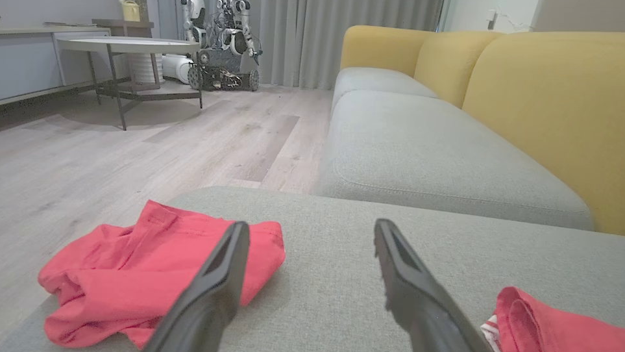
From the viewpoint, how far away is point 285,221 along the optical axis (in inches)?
16.05

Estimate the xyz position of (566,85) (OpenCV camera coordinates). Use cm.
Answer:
(67.2, -24.1, 84.2)

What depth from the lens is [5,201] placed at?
3.489 ft

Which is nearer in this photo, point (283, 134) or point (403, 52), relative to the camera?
point (283, 134)

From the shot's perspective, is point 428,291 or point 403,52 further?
point 403,52

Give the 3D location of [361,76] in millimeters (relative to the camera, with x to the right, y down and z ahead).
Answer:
(331, -658, 2176)

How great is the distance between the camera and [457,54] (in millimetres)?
1704

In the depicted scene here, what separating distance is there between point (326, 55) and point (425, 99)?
8.077 ft

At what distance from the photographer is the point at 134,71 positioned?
307.2cm

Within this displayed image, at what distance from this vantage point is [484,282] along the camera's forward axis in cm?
31.3

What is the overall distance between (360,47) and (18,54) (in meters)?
2.365

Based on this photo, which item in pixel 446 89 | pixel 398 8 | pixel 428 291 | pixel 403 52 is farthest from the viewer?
pixel 398 8

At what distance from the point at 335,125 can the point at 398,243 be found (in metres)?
1.027

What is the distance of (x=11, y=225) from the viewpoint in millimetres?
940

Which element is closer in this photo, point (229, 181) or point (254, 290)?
point (254, 290)

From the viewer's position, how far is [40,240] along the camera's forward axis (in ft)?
2.921

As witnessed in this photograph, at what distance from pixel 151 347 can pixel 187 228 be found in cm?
25.8

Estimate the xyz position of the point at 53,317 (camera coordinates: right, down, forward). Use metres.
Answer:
(-0.198, 0.108, 0.226)

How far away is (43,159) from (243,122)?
3.749 ft

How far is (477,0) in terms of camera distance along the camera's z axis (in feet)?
7.872

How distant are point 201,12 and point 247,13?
21.79 inches

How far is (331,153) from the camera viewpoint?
0.811 metres

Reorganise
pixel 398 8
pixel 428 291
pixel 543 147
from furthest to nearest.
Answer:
1. pixel 398 8
2. pixel 543 147
3. pixel 428 291
